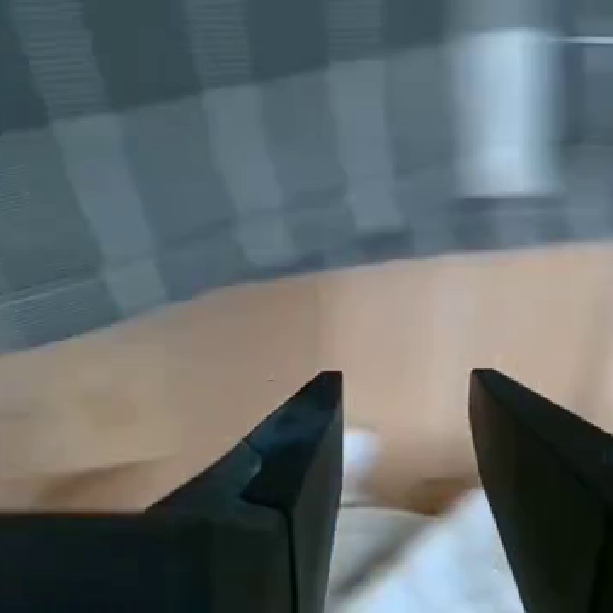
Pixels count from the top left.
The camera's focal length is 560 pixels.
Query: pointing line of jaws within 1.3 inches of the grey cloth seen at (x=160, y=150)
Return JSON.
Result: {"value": false}
